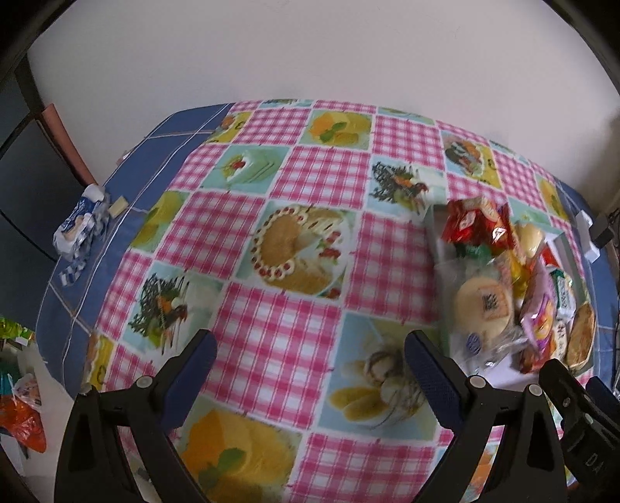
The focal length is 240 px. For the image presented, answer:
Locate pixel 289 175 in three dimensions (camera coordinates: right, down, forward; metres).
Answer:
(-0.028, -0.132, 0.326)

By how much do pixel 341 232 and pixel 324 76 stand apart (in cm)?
37.0

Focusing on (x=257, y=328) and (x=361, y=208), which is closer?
(x=257, y=328)

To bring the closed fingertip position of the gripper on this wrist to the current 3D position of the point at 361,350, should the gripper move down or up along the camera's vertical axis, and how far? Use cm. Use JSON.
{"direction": "down", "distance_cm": 4.6}

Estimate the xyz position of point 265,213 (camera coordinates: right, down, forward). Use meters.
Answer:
(-0.056, -0.067, 0.296)

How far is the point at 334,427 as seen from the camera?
0.178 m

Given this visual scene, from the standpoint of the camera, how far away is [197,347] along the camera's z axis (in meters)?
0.088

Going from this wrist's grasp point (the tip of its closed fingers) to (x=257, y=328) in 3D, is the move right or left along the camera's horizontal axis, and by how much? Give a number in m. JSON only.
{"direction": "left", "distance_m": 0.051}

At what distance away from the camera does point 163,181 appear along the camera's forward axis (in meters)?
0.353

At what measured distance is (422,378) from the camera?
8.7cm

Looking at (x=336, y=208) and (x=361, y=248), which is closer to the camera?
(x=361, y=248)

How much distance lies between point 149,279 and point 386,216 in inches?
12.44

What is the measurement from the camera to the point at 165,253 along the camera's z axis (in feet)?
0.913

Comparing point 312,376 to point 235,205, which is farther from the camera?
point 235,205

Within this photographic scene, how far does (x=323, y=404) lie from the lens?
0.190m

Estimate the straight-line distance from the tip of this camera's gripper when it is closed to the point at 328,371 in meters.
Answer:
0.099

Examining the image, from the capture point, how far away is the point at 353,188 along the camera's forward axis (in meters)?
0.303

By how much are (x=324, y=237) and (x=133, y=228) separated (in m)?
0.308

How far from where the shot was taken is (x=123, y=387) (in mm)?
194

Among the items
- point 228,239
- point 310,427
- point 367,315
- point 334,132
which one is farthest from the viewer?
point 334,132

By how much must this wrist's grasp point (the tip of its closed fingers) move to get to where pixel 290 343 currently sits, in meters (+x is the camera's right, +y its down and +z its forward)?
(-0.017, 0.040, 0.089)

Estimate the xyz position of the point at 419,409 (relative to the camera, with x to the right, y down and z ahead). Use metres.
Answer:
(0.105, 0.136, 0.177)

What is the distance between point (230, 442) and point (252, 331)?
119 millimetres

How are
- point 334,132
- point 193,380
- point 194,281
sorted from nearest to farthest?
point 193,380, point 194,281, point 334,132

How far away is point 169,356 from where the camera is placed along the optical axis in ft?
0.707

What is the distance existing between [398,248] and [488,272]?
0.373ft

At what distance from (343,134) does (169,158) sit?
0.347m
